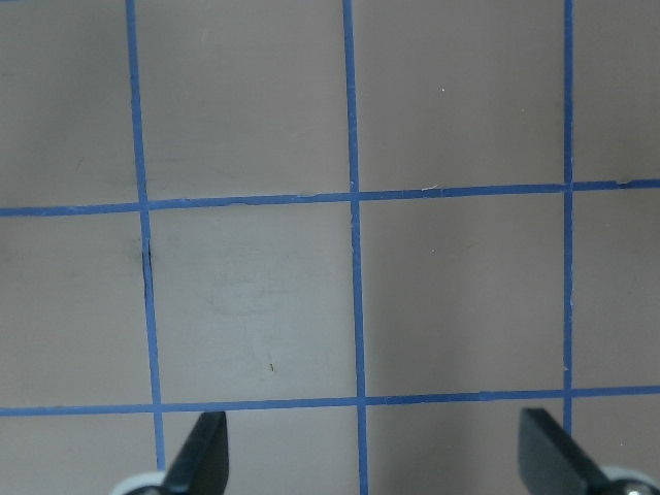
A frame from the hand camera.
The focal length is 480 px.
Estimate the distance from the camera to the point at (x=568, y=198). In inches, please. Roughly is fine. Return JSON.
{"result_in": 21}

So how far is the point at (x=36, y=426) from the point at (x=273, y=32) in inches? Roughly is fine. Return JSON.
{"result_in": 21}

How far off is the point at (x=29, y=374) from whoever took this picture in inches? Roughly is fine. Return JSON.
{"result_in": 22}

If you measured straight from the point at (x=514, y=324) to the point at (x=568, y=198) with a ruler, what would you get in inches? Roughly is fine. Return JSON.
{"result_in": 6}

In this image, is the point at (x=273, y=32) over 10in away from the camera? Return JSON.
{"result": true}

